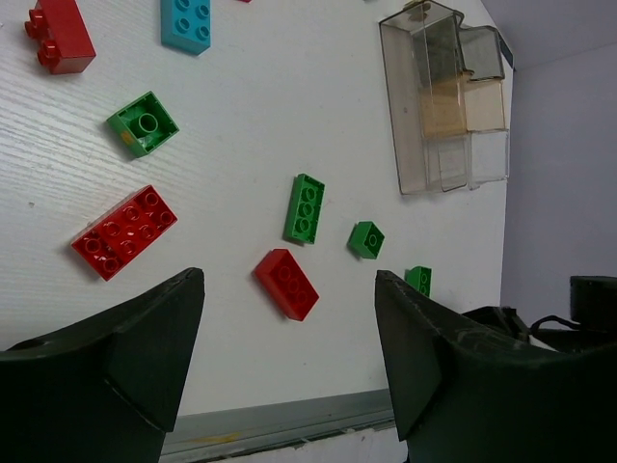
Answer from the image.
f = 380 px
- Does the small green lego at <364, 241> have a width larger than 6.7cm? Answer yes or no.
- No
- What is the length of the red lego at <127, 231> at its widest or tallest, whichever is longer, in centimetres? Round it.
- 6cm
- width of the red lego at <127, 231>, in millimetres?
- 32mm
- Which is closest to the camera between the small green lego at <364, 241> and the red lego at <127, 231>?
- The red lego
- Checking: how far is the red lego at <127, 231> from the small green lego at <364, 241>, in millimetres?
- 257mm
